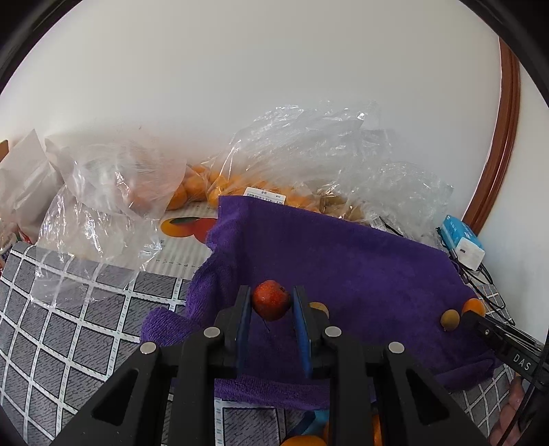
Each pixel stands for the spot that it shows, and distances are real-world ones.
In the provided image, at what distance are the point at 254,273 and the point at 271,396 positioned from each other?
0.399 ft

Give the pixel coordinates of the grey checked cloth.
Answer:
(69, 309)

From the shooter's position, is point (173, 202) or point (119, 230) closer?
point (119, 230)

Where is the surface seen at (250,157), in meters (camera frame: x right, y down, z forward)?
(-0.029, -0.116, 0.290)

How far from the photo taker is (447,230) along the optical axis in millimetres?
400

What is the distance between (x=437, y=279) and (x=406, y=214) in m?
0.145

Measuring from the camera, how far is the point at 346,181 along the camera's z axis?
1.059ft

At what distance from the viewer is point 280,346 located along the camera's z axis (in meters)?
0.146

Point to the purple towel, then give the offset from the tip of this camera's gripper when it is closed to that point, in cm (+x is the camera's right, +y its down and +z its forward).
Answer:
[343, 261], offset (8.8, -0.7, 11.5)

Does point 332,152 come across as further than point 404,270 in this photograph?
Yes

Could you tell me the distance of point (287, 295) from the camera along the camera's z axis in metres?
0.112

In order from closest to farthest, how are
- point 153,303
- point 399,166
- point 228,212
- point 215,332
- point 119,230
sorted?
point 215,332, point 153,303, point 119,230, point 228,212, point 399,166

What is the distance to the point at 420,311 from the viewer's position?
0.196 meters

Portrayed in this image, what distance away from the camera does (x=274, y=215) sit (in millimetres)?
248

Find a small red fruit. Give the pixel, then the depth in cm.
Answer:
(271, 300), 10.7 cm

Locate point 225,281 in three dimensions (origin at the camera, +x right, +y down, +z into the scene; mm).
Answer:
(-35, 33, 156)

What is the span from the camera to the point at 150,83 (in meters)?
0.244

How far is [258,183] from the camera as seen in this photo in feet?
0.961

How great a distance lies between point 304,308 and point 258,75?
1.111 feet

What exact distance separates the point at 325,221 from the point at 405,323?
0.509 feet
